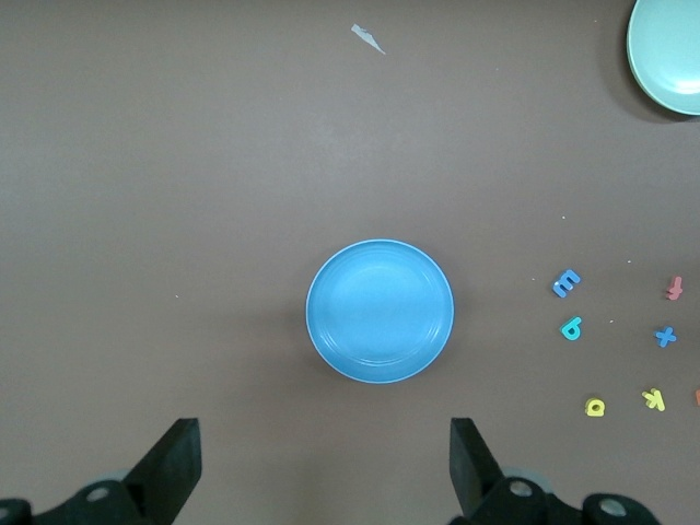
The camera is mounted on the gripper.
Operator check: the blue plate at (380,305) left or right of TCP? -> Right.
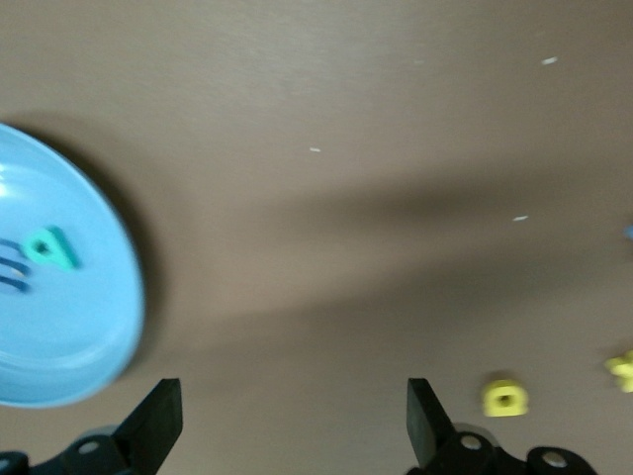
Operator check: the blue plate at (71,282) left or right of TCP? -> Left.
